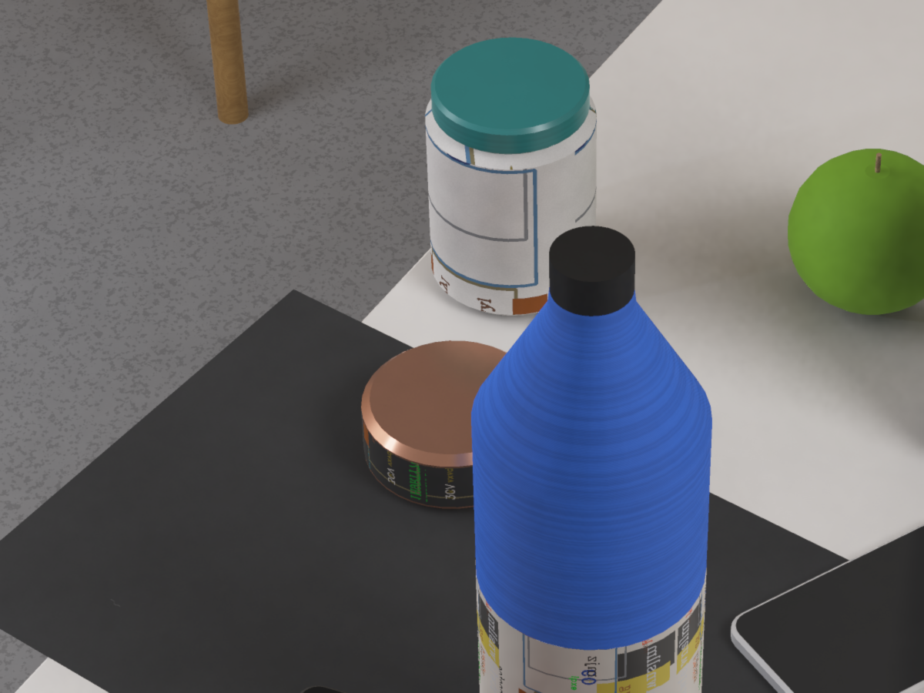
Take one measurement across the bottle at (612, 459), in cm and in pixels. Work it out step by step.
Physical size ≈ 8.6 cm
Edges: (473, 459), (710, 459)
Apparent size = 710 - 473 = 237 px
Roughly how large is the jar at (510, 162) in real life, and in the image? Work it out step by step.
Physical size ≈ 13.5 cm
Edges: (510, 38), (510, 315)
Apparent size = 315 - 38 = 277 px
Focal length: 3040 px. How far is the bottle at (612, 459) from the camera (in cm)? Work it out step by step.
Distance from the camera = focal length × physical size / apparent size = 3040 × 8.6 / 237 = 110.3 cm
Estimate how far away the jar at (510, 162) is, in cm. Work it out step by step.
Distance from the camera = focal length × physical size / apparent size = 3040 × 13.5 / 277 = 148.2 cm
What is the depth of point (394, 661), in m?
1.335
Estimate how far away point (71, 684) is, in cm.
133.0
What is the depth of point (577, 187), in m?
1.458
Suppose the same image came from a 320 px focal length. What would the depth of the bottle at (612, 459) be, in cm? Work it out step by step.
Distance from the camera = focal length × physical size / apparent size = 320 × 8.6 / 237 = 11.6 cm
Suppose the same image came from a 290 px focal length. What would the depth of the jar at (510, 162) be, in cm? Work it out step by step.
Distance from the camera = focal length × physical size / apparent size = 290 × 13.5 / 277 = 14.1 cm
